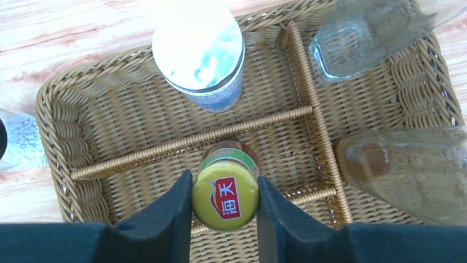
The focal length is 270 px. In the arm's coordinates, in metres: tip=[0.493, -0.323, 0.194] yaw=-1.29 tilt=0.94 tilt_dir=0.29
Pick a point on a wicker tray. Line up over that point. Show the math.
Wicker tray: pixel (126, 132)
Spot straight below the gripper: (232, 177)
Gap right in the image: about -0.134 m
Gap up in the image: about 0.042 m
Image right, in the arm's axes = (cos(yaw), sin(yaw)) = (cos(-1.29), sin(-1.29)) = (0.277, -0.961)
Image up, in the arm's axes = (-sin(yaw), cos(yaw)) = (0.961, 0.277)
Move = gap right * image right + gap up * image up = -0.134 * (0.277, -0.961) + 0.042 * (0.961, 0.277) = (0.003, 0.140) m
Goal = tip + move = (0.493, -0.323) + (0.003, 0.140) = (0.496, -0.183) m
Length of the move = sqrt(0.003^2 + 0.140^2) = 0.140 m
Lined up to begin with (within 0.02 m)? 0.140 >= 0.02, so no
